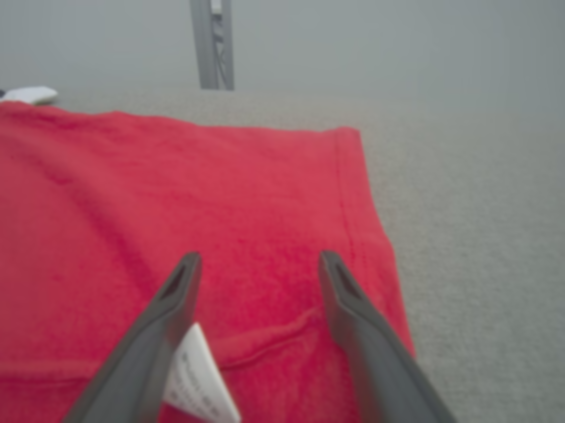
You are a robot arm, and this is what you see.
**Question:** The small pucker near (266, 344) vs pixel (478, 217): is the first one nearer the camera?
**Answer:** Yes.

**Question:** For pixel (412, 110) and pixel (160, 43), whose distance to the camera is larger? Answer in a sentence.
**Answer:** In this photo, of pixel (412, 110) and pixel (160, 43), the more distant one is pixel (160, 43).

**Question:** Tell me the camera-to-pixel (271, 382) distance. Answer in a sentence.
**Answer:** From the viewpoint of this photo, pixel (271, 382) is 95 millimetres away.

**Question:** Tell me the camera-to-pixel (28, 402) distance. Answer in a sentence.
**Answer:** Looking through the camera, pixel (28, 402) is about 82 millimetres away.

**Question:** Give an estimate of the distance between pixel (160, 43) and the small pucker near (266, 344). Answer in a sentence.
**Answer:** The estimated distance from the small pucker near (266, 344) to pixel (160, 43) is 639 millimetres.

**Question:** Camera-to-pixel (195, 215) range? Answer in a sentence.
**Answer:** In this image, the depth of pixel (195, 215) is roughly 149 millimetres.

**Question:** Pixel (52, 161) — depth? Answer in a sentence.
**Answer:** The z-distance from the camera to pixel (52, 161) is 166 millimetres.

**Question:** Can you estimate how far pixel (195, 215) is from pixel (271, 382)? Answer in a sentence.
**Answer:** The segment joining pixel (271, 382) and pixel (195, 215) has a length of 89 millimetres.

